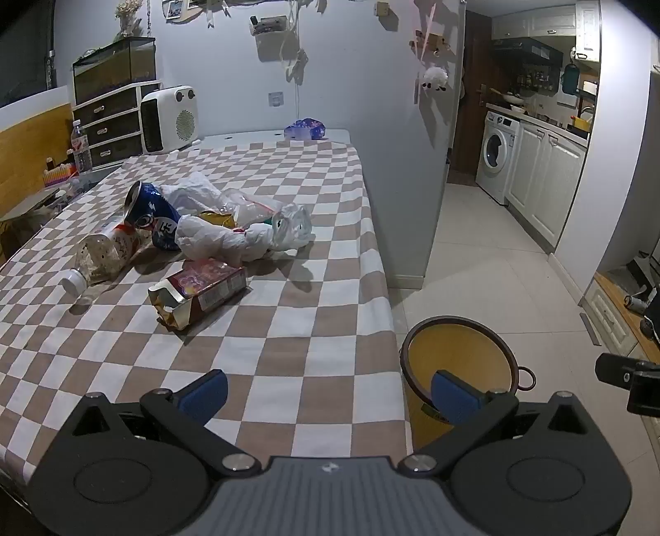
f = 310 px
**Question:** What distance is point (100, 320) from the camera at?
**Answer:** ~27.0 cm

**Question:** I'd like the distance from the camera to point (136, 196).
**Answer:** ~30.1 cm

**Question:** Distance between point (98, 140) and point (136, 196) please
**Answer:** ~91.6 cm

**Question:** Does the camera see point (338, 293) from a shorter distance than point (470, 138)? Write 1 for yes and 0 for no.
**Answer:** 1

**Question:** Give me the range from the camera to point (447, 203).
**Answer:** ~231.7 cm

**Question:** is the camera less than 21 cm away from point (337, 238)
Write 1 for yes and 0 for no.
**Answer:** 0

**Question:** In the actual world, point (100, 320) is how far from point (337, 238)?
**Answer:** ~30.3 cm

